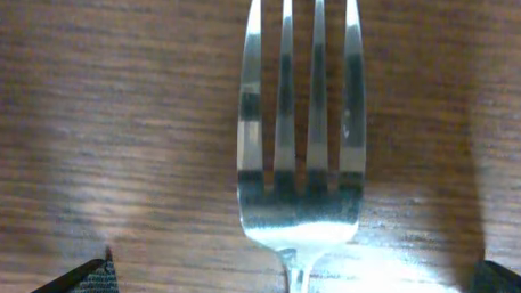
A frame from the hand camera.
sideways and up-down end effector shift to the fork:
Right by 3 millimetres, up by 17 millimetres.
